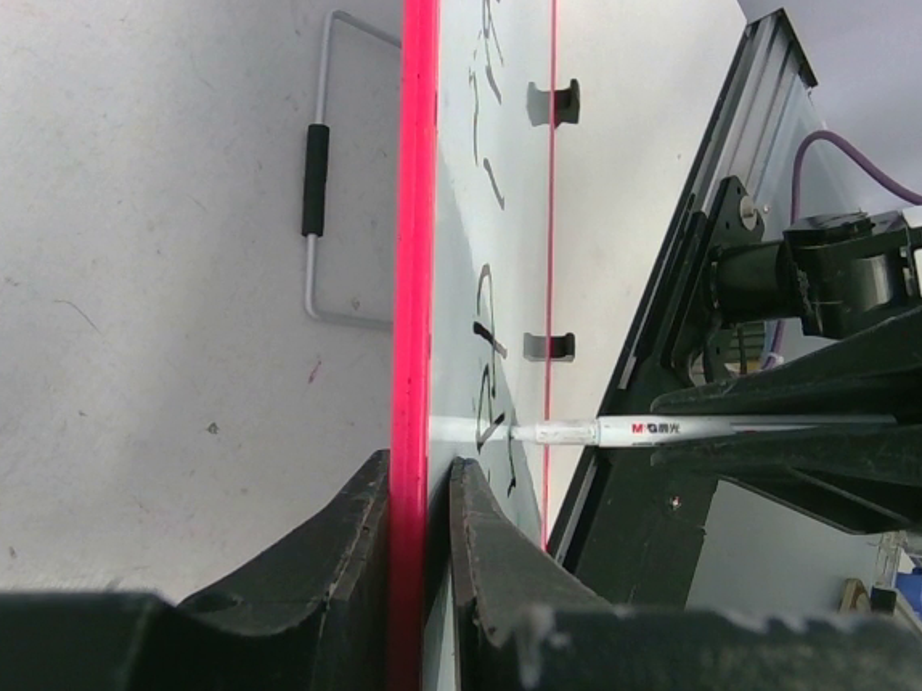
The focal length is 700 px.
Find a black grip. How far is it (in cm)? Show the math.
Pixel: (317, 140)
Endpoints: (311, 234), (318, 125)
Size in pixels = √((318 − 311)² + (234 − 125)²) = 109 px
True size ≈ 5.3 cm
Depth = focal length × true size ÷ size in pixels = 700 × 5.3 ÷ 109 = 34.0 cm
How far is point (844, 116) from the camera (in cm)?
72.6
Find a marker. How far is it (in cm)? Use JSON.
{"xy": [633, 429], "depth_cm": 22.7}
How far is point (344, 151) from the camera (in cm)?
34.6
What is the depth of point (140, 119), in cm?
28.2
